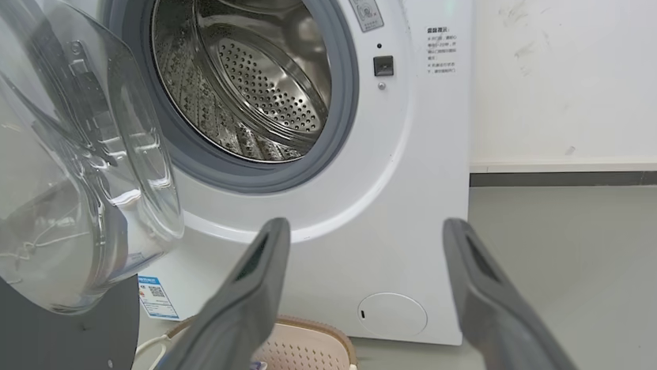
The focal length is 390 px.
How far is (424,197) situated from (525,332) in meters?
0.432

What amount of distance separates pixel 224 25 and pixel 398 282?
0.659m

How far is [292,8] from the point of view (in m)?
0.812

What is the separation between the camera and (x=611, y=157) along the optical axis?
96.0 centimetres

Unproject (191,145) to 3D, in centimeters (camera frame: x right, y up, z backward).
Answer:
(-21.1, 6.0, -62.6)

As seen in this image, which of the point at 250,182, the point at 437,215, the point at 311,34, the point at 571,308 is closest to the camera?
the point at 437,215

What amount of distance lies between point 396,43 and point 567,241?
2.219ft

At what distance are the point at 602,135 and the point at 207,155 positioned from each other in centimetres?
93.8

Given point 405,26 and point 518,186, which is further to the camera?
point 518,186

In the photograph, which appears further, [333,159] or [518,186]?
[518,186]

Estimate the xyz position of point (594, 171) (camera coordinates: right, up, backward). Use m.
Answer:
(0.703, 0.037, -0.985)

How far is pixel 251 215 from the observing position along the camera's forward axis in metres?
0.605

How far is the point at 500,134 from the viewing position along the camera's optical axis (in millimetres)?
1016

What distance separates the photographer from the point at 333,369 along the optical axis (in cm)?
56.4

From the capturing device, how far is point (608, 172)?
0.975m

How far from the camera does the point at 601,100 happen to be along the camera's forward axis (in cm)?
90.5

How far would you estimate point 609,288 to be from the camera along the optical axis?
698mm

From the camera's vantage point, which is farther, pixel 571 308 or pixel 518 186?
pixel 518 186

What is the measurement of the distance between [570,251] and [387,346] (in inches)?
18.33

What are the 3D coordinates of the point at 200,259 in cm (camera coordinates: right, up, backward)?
(-21.4, -12.5, -66.3)

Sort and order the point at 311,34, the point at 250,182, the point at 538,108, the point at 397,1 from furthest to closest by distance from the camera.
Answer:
the point at 538,108
the point at 311,34
the point at 250,182
the point at 397,1

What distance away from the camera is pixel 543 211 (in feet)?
3.110

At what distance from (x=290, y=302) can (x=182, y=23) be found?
1.938 feet
